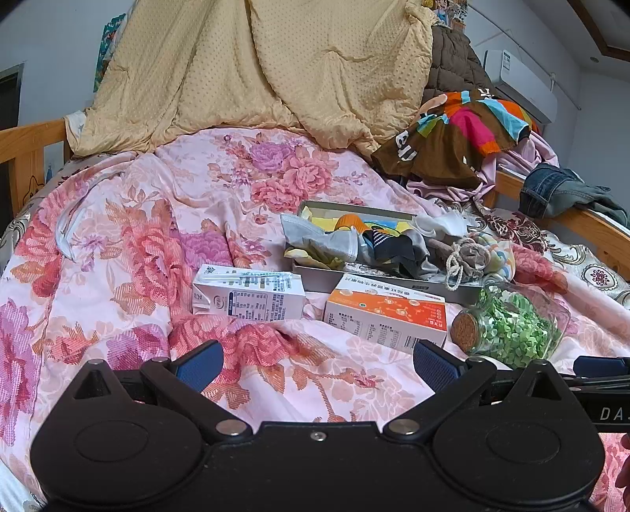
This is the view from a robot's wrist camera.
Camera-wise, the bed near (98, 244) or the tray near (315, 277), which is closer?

The bed

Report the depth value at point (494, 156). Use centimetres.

Around 66.1 cm

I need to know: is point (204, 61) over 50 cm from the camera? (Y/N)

Y

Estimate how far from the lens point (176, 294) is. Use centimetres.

Around 27.6 cm

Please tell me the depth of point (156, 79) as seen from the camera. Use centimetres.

Around 73.3 cm

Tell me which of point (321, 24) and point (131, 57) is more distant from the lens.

Point (321, 24)

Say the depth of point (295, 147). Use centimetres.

Around 78.4 cm

